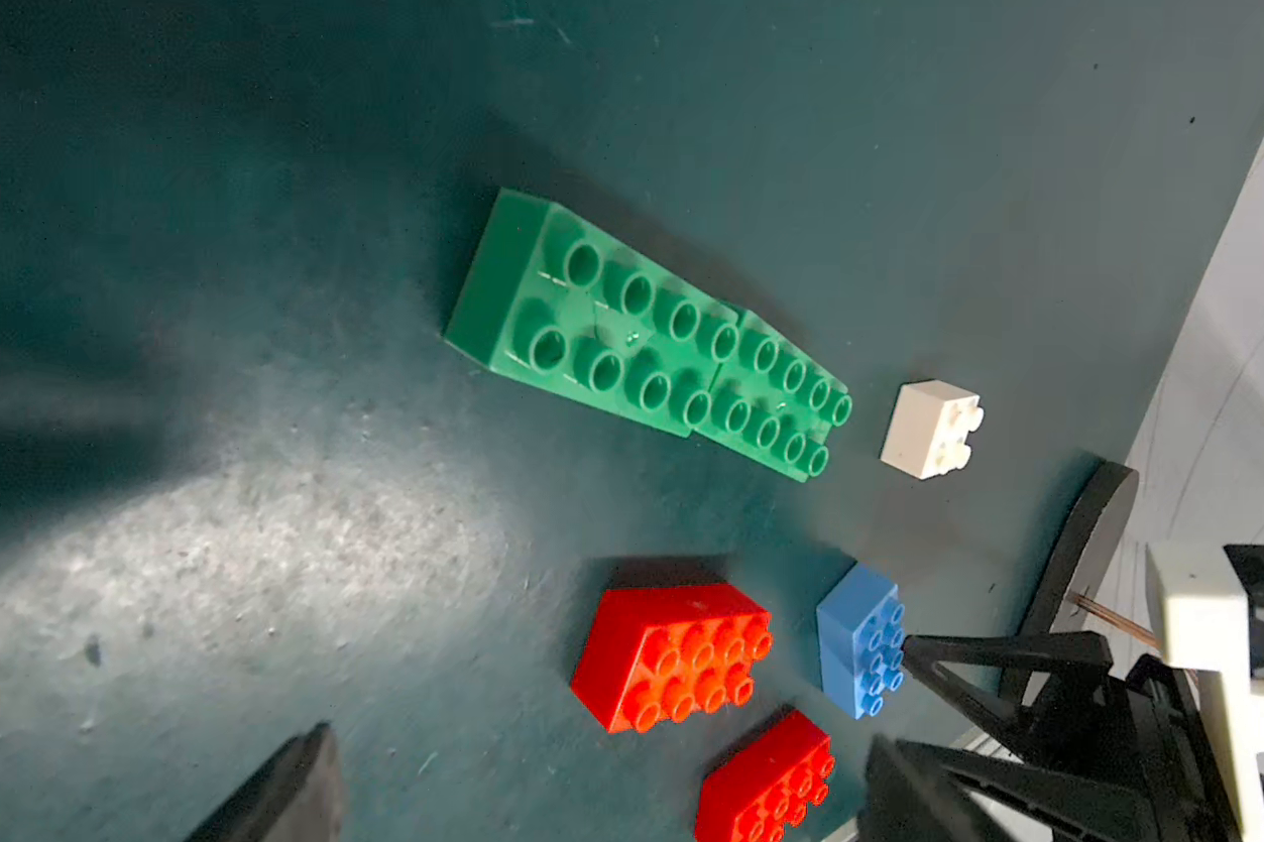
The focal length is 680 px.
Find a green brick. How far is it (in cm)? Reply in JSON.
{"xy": [577, 320], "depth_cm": 13.3}
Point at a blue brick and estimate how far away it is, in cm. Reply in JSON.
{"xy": [859, 613], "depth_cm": 28.1}
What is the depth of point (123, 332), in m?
0.102
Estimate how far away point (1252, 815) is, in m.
0.215
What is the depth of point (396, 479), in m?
0.140
